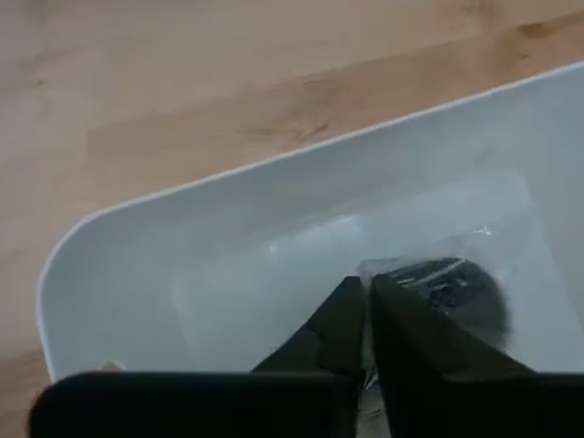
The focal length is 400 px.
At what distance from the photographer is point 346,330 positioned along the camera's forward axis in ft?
0.232

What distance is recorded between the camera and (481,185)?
0.598 ft

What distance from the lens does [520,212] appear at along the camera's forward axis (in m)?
0.179

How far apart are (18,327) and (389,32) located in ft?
0.734

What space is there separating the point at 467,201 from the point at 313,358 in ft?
0.486

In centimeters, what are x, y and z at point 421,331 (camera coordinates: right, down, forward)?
(2.3, 2.0, 6.9)

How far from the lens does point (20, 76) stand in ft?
0.663

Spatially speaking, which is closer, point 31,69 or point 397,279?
point 397,279

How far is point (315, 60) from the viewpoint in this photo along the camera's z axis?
197 millimetres

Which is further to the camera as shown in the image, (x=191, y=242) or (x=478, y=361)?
(x=191, y=242)

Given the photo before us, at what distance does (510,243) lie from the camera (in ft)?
0.585

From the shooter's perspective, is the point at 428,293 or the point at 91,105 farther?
the point at 91,105

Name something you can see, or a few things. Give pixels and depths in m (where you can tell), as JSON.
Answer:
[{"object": "dark round pot", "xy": [459, 292], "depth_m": 0.174}, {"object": "white tray", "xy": [185, 231]}]

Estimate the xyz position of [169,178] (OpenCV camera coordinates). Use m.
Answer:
(-0.057, -0.019, 0.192)

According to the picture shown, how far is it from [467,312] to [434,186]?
2.39 inches

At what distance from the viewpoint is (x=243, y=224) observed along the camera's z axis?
17.6 centimetres

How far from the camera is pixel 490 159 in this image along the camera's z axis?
7.09 inches

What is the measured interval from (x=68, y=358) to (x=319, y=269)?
0.332ft
